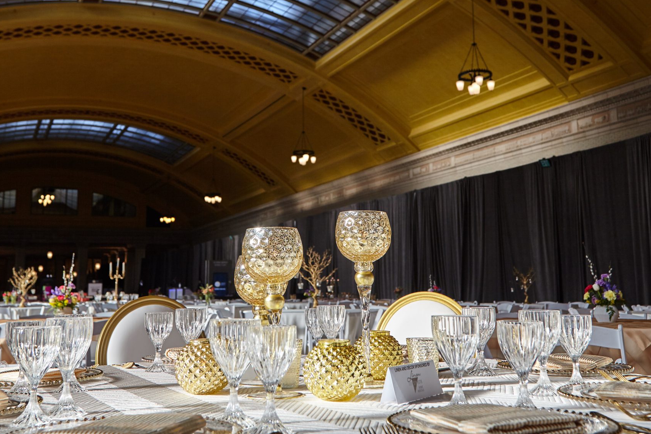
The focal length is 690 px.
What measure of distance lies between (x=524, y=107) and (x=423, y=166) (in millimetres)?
3282

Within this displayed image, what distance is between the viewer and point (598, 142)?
1076cm

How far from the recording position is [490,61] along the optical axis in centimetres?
1142

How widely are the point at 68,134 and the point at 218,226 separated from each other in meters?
6.90

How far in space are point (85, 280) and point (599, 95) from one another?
83.9 feet

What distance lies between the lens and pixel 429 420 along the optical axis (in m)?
1.19

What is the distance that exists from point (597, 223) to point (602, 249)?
40cm

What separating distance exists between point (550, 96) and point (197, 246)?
19.8 m

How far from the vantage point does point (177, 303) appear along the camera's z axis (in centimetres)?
301

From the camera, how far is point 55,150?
87.7 feet

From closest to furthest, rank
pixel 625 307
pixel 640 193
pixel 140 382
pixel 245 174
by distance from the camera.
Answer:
1. pixel 140 382
2. pixel 625 307
3. pixel 640 193
4. pixel 245 174

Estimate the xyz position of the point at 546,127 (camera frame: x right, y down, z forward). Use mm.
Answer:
(3688, -1504, 11664)

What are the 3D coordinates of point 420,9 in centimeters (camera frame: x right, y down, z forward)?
(151, -333, 1092)

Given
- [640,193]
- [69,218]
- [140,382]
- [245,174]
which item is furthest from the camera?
[69,218]

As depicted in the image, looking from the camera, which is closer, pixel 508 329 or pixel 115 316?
pixel 508 329

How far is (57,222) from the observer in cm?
2952

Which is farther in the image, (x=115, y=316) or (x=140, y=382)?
(x=115, y=316)

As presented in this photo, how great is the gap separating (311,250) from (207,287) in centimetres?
580

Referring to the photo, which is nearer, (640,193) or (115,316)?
(115,316)

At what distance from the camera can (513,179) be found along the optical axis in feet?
40.3

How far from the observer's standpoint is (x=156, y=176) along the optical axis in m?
27.1

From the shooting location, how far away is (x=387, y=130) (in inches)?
580

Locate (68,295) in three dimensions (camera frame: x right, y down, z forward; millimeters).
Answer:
(-2802, 859, 7381)
